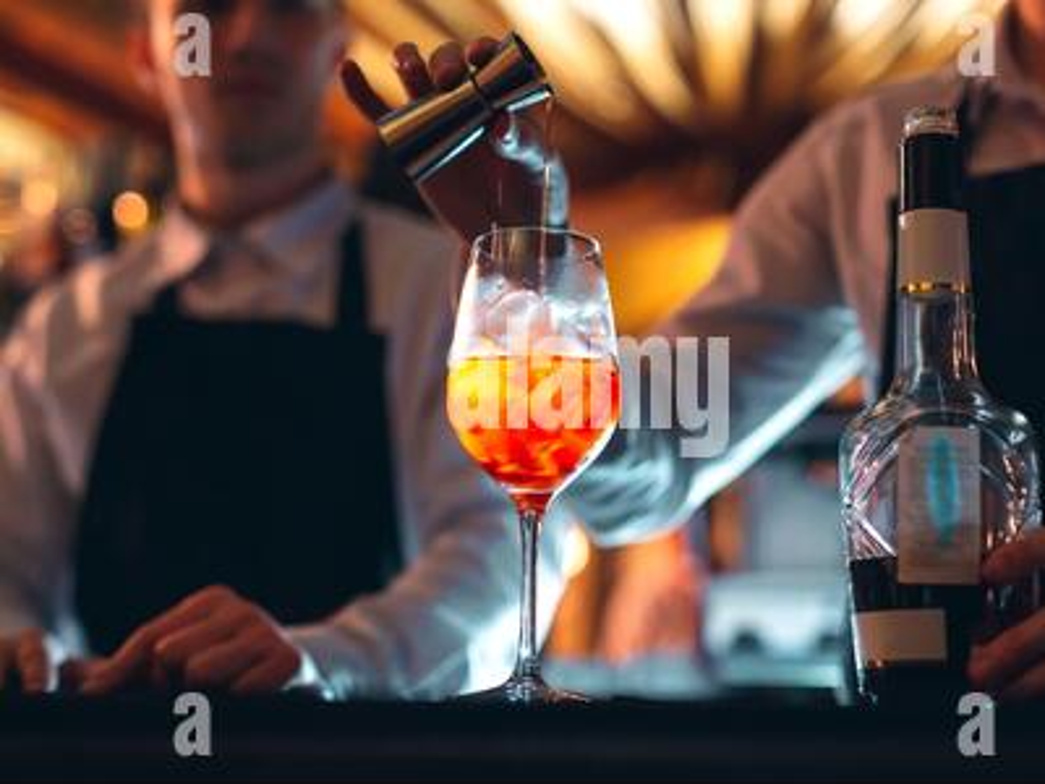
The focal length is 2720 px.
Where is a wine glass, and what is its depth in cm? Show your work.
Location: (531, 390)
Endpoints: (526, 699), (536, 228)
Apparent size = sqrt((536 - 526)**2 + (699 - 228)**2) = 471 px
Real size ~ 21.8 cm
Depth = focal length * real size / apparent size = 2720 * 21.8 / 471 = 125.9 cm
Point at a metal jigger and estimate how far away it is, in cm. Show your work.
Location: (463, 111)
Endpoints: (393, 155), (536, 64)
Apparent size = sqrt((536 - 393)**2 + (155 - 64)**2) = 169 px
Real size ~ 8.3 cm
Depth = focal length * real size / apparent size = 2720 * 8.3 / 169 = 133.6 cm
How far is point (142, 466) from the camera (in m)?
1.947
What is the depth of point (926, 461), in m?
1.178
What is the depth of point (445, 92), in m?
1.323
